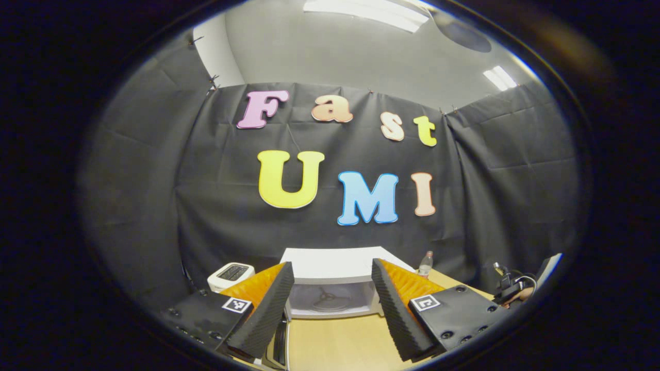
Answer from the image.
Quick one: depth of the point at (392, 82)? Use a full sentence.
Seen from the camera, the point at (392, 82) lies at a depth of 182.6 cm.
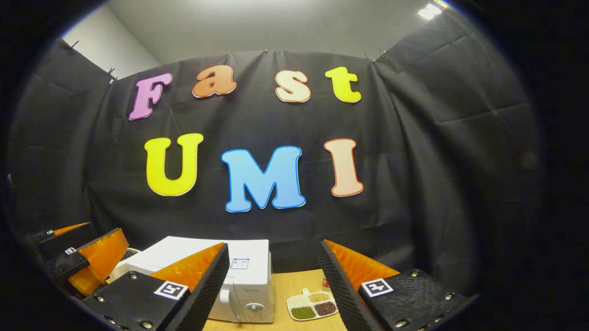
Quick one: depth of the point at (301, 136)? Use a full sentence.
Seen from the camera, the point at (301, 136) lies at a depth of 79.6 cm.
